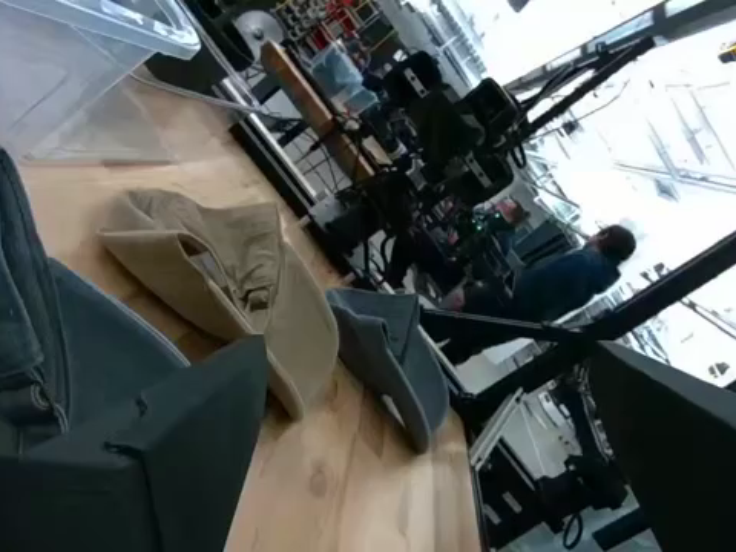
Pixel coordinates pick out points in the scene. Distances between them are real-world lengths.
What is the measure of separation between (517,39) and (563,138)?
103.6cm

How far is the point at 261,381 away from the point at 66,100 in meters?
0.271

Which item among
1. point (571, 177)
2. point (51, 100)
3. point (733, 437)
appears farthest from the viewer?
point (571, 177)

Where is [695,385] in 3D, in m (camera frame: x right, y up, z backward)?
(0.056, -0.019, -0.080)

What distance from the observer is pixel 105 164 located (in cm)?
39.3

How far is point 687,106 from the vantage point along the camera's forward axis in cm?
407.2

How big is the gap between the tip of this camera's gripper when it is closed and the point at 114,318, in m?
0.195

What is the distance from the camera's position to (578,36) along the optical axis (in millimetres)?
3968

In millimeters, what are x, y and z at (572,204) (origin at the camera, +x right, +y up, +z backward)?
(1981, 689, -4670)

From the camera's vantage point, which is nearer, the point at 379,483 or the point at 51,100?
the point at 51,100

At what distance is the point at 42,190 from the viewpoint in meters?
0.319

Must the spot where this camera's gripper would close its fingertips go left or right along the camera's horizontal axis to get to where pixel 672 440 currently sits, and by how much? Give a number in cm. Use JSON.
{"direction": "right", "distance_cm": 3.3}

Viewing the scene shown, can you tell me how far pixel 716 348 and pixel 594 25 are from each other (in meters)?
2.798

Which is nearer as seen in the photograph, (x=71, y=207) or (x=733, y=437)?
(x=733, y=437)

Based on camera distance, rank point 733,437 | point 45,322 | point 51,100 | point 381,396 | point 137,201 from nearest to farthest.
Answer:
1. point 733,437
2. point 45,322
3. point 51,100
4. point 137,201
5. point 381,396

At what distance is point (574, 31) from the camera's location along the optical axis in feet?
13.040

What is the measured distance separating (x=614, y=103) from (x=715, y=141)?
2.997ft

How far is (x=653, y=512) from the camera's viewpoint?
84mm

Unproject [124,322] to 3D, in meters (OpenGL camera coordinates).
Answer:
(-0.118, -0.023, -0.249)

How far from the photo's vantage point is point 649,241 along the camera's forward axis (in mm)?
4339

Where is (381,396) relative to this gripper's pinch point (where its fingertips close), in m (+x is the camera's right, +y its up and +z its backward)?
(-0.003, -0.112, -0.434)

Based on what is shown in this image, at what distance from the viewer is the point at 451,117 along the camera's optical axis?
537mm

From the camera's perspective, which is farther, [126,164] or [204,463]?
[126,164]

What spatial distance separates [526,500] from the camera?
2.602 ft

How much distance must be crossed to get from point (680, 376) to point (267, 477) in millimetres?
287

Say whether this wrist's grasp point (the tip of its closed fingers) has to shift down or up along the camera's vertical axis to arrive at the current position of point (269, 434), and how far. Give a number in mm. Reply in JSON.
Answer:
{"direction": "down", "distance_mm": 90}

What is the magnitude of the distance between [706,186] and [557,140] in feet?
4.459
